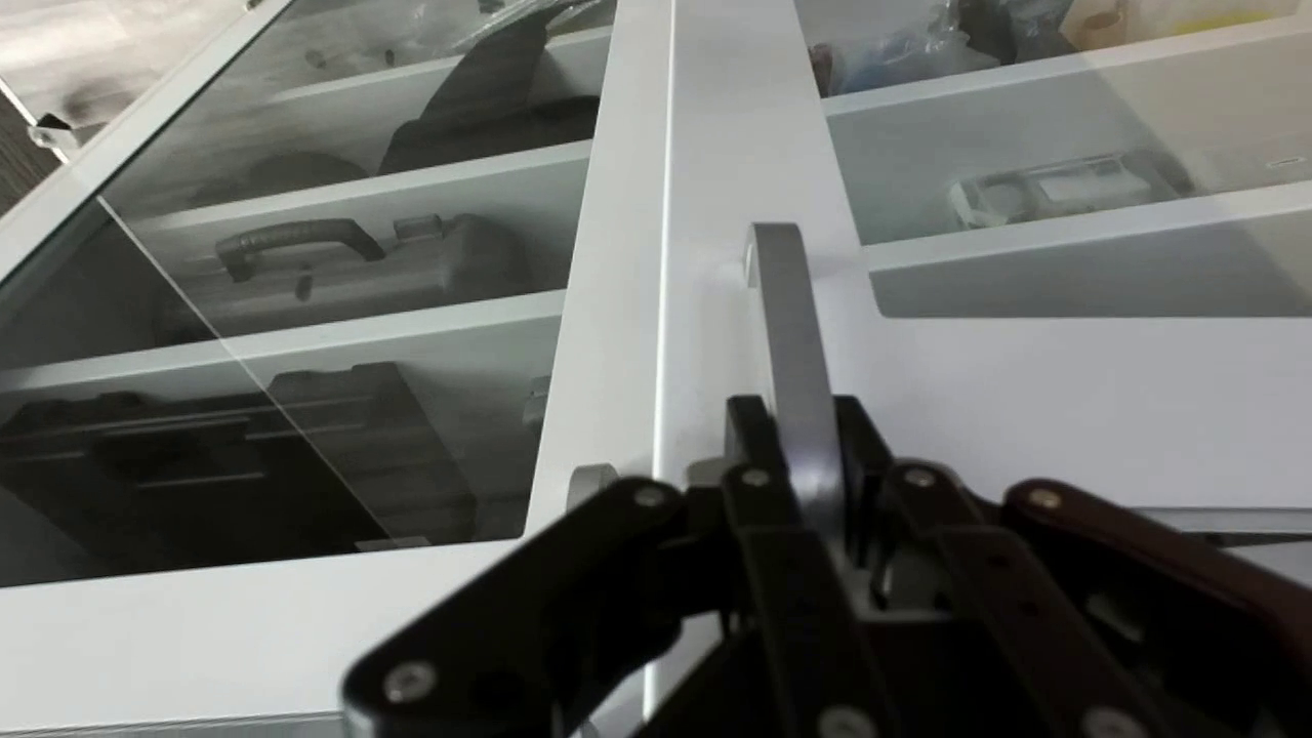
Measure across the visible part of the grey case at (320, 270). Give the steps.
True span ≈ 30.9 cm
Edges: (182, 291), (520, 241)
Apparent span = √((520 − 182)² + (291 − 241)²) = 342 px
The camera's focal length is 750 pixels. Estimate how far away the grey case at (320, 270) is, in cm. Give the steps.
Depth = focal length × true span / apparent span = 750 × 30.9 / 342 = 67.8 cm
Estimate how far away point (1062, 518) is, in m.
0.115
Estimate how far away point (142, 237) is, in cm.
69.6
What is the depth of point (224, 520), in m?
0.551
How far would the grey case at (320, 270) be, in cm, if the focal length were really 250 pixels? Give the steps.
Depth = focal length × true span / apparent span = 250 × 30.9 / 342 = 22.6 cm
